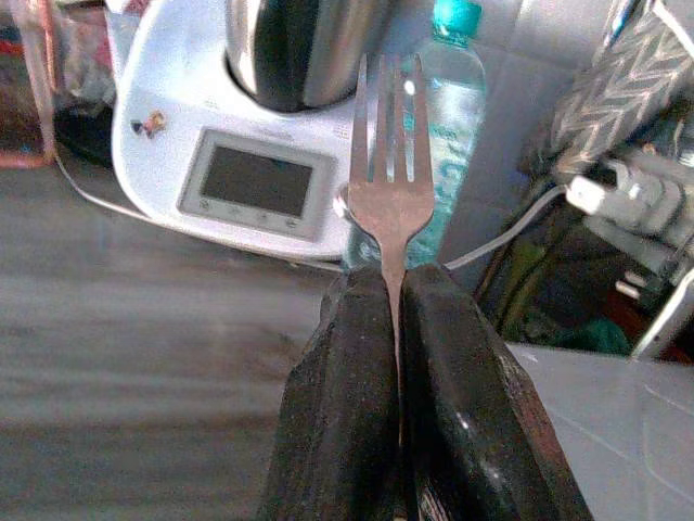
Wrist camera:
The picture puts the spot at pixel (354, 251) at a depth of 33.7 centimeters.
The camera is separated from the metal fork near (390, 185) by 12.2 centimeters.
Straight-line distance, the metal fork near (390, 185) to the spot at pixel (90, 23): 57.3 centimeters.
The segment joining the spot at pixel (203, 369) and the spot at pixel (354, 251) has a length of 13.7 centimeters.
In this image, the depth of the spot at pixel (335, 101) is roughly 43.5 centimeters.
